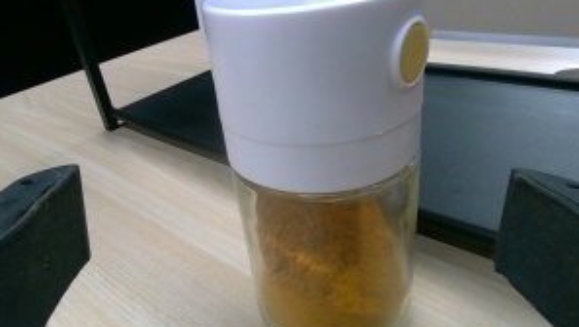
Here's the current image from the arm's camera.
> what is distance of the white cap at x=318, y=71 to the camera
approximately 10 centimeters
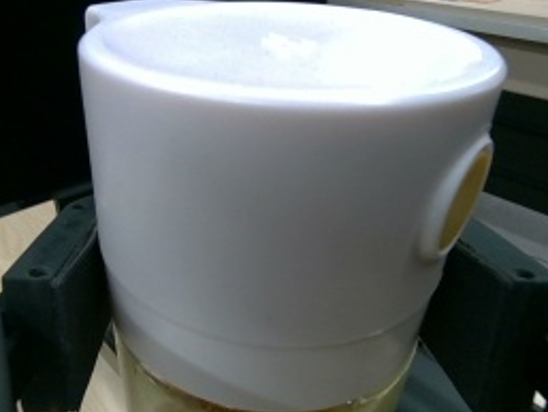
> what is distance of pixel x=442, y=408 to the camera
approximately 35 centimeters
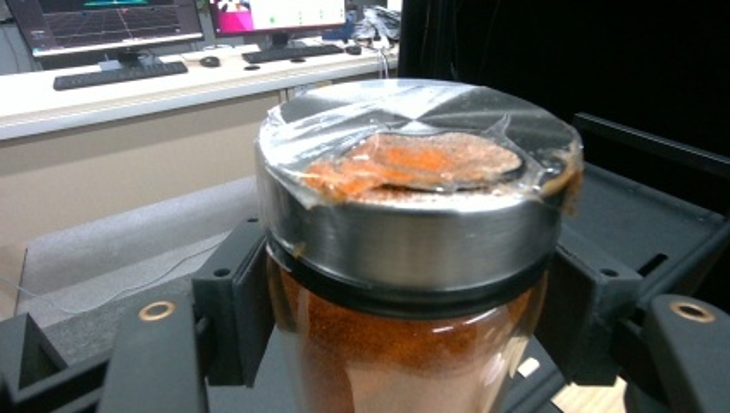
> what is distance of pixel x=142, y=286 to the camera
approximately 153 centimeters
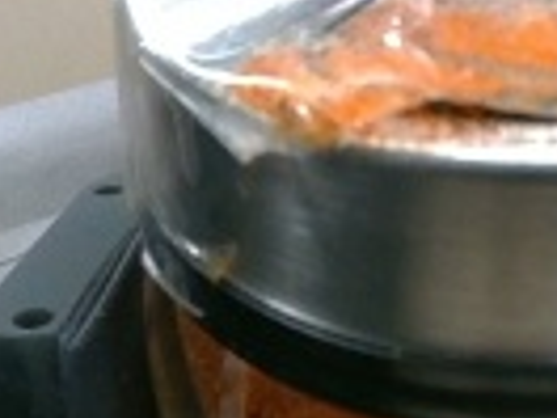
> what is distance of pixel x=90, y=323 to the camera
approximately 7 centimeters
